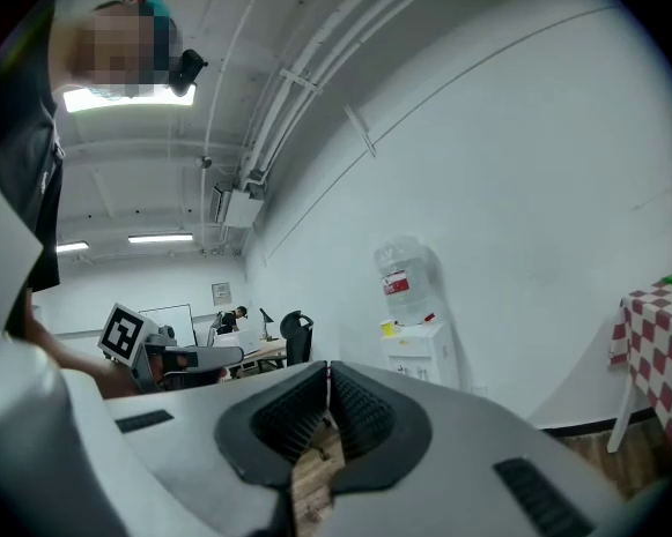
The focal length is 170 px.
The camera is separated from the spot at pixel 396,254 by 88 cm.
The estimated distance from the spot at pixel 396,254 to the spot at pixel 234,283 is 442 cm.
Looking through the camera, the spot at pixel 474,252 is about 76 cm away.
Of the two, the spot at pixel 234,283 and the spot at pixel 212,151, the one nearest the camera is the spot at pixel 212,151.
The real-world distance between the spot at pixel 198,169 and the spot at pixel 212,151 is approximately 46 cm.
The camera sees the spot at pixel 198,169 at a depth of 208 cm.
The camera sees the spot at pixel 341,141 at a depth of 142 cm.
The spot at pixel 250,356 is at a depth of 153 cm.
